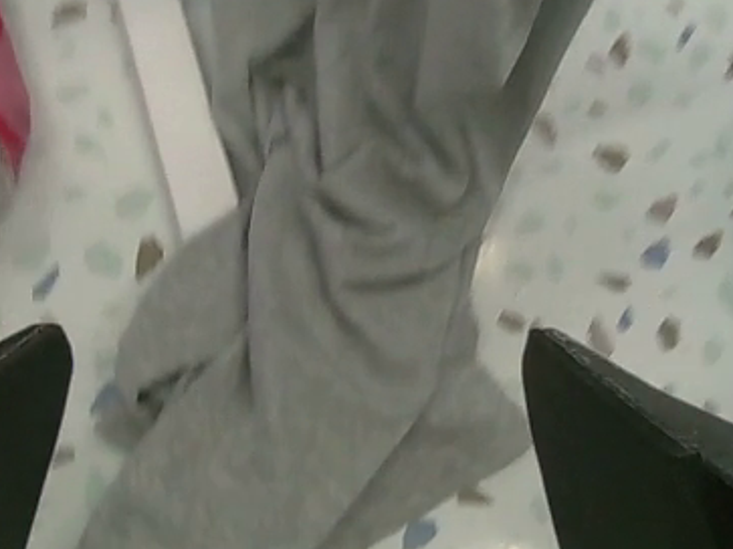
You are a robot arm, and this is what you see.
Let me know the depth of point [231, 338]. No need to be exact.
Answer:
approx. 33 centimetres
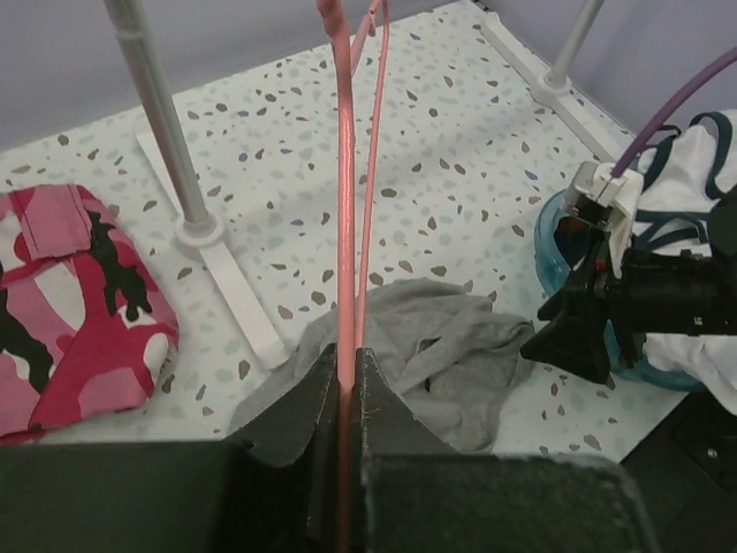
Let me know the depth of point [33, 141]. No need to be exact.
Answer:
approx. 57 centimetres
